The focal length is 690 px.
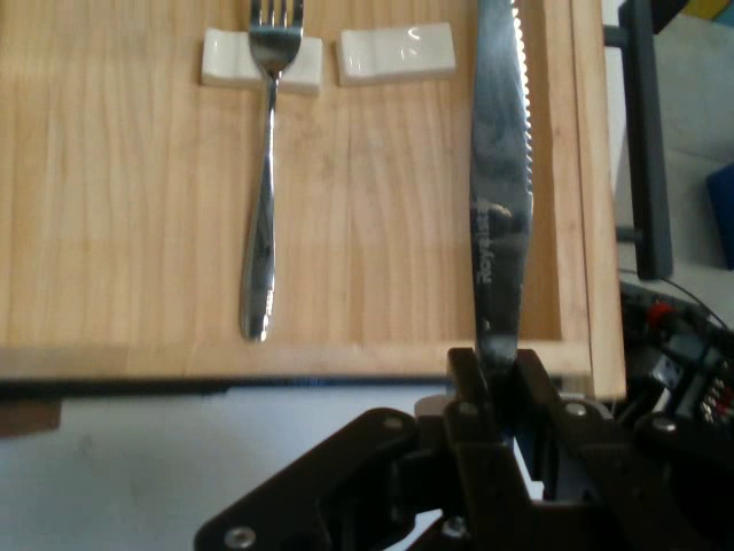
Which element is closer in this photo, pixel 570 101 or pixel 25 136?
pixel 570 101

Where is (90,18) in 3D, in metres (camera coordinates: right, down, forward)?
(-0.179, -0.166, 0.453)

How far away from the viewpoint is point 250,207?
0.440m

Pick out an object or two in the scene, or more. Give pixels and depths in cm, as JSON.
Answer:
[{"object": "knife", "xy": [500, 195], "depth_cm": 16.1}]

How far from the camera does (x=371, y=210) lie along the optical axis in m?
0.447

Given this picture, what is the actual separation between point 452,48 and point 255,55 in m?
0.127

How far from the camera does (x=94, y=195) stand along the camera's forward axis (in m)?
0.433

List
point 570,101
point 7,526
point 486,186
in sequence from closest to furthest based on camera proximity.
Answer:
1. point 486,186
2. point 570,101
3. point 7,526

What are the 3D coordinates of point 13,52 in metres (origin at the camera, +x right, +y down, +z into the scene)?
(-0.225, -0.141, 0.444)

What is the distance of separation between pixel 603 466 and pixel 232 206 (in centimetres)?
35.6

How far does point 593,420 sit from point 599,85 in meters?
0.287

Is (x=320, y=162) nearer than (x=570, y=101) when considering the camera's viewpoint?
No

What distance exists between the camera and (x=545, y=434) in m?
0.142

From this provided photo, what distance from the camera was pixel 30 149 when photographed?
435 mm

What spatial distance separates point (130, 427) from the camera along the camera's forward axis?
1.425 ft

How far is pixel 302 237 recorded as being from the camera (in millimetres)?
439

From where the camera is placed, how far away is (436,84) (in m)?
0.465

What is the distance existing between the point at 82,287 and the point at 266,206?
0.121m
